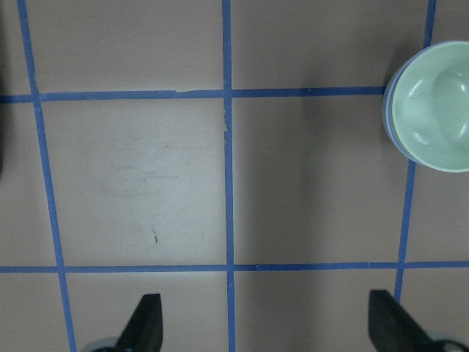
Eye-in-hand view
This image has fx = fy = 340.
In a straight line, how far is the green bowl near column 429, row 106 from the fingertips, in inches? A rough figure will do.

14

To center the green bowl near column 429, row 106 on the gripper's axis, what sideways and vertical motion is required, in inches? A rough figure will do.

9 right and 4 up

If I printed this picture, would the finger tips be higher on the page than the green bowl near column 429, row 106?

no

